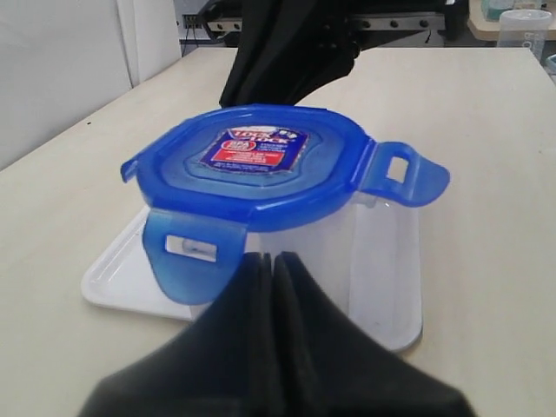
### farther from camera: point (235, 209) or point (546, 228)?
point (546, 228)

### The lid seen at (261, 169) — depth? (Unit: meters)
0.150

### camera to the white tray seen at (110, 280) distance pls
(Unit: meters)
0.361

